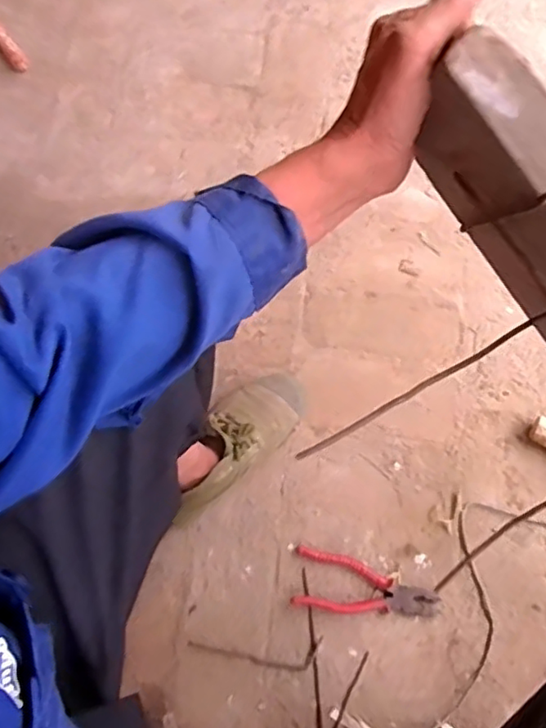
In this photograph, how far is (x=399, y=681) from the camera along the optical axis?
77.7 cm

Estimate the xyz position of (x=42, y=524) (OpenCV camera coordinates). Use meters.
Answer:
(-0.164, 0.114, 0.438)

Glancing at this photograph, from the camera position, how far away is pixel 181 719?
0.760 m

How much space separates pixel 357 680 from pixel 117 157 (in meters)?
0.860

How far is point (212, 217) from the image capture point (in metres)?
0.364

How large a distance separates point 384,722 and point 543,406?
466mm

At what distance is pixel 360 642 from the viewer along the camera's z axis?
787mm

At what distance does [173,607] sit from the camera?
2.650 feet

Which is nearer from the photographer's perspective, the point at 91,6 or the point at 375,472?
the point at 375,472

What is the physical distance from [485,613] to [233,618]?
32.8 centimetres

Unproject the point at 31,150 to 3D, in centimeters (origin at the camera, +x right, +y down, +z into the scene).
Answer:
(-40.6, -35.9, 102.6)

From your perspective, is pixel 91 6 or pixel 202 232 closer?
pixel 202 232

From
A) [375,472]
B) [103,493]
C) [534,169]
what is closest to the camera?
[534,169]

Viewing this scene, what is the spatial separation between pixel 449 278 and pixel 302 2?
58.2cm

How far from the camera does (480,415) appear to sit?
0.887 metres

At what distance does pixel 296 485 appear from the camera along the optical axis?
86.3 cm

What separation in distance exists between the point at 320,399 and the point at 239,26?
700mm

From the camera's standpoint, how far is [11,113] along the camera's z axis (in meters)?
1.055

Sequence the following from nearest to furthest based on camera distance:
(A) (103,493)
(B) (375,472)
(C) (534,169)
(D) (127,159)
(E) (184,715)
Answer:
(C) (534,169), (A) (103,493), (E) (184,715), (B) (375,472), (D) (127,159)

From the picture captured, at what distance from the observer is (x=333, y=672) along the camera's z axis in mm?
777

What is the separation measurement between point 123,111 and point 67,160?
0.131 meters

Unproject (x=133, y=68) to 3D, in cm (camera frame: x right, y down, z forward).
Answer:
(-24.5, -52.1, 107.1)
